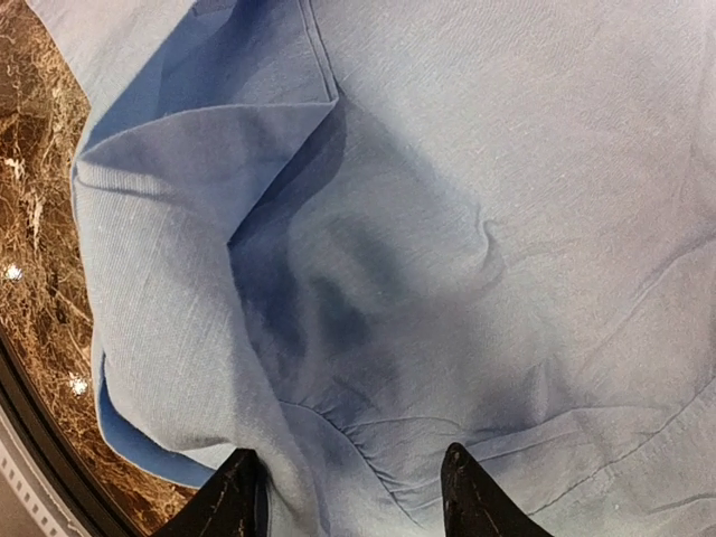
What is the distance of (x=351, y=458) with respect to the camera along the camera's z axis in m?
0.126

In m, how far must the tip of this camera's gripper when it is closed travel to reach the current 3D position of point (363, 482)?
0.040

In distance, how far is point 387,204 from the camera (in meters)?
0.123

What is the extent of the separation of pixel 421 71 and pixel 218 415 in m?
0.123

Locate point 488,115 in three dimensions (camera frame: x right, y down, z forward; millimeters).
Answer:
(46, -50, 113)

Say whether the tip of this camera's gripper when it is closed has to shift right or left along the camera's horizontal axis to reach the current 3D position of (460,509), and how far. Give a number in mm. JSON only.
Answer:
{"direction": "right", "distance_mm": 26}

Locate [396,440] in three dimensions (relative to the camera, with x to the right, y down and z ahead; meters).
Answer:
(0.017, 0.059, 0.123)

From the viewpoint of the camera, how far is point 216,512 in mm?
62

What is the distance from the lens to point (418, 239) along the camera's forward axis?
121 millimetres

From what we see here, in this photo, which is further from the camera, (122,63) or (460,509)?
(122,63)

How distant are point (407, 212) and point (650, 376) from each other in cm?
11.0

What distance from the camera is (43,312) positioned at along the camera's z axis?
166 mm

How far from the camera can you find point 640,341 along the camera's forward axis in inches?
4.25

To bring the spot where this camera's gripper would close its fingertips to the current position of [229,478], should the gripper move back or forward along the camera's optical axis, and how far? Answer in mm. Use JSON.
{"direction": "back", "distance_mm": 19}

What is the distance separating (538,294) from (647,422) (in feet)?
0.239

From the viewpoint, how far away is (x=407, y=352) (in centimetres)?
12.4

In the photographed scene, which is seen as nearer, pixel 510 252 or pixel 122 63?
pixel 510 252

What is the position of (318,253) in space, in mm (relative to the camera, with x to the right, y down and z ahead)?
(-10, -5, 130)

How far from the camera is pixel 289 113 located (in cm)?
12.5

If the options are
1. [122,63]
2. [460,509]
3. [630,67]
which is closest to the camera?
[460,509]

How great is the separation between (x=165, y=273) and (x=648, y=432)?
0.567 ft

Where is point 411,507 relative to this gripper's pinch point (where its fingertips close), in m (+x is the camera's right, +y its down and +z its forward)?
(0.023, 0.034, 0.026)

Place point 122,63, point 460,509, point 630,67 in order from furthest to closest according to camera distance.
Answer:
point 122,63 → point 630,67 → point 460,509

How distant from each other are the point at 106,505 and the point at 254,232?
0.629 feet

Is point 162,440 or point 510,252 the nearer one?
point 162,440

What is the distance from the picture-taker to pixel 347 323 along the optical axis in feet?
0.425

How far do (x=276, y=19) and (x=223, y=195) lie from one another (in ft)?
0.255
